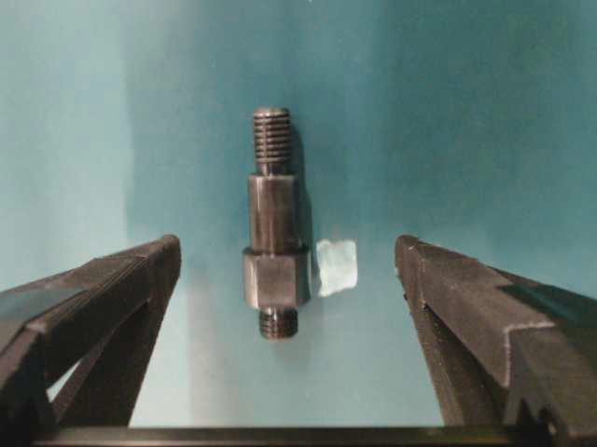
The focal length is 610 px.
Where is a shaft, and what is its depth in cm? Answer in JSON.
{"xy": [274, 214], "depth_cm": 16.6}
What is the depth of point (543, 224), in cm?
17.8
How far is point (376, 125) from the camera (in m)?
0.17
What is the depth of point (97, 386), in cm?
12.4
